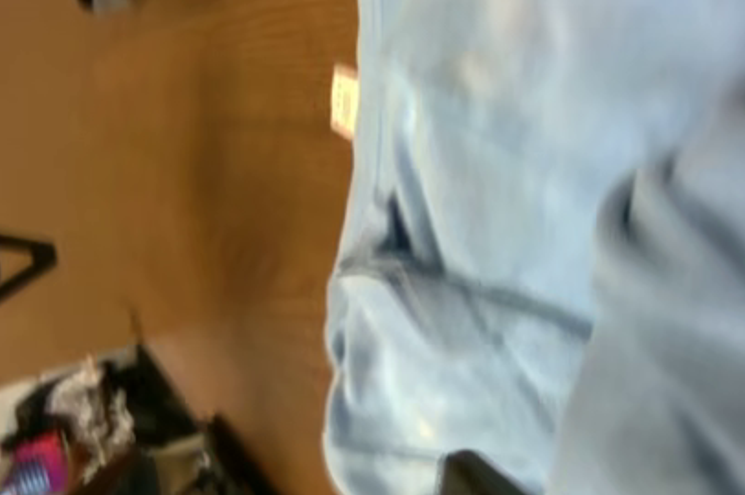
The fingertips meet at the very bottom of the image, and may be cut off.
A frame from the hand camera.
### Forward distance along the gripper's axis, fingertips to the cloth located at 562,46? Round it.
Approx. 8 centimetres.

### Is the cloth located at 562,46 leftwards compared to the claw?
No

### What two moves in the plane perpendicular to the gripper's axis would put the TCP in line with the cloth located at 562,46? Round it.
Right 7 centimetres; up 6 centimetres.

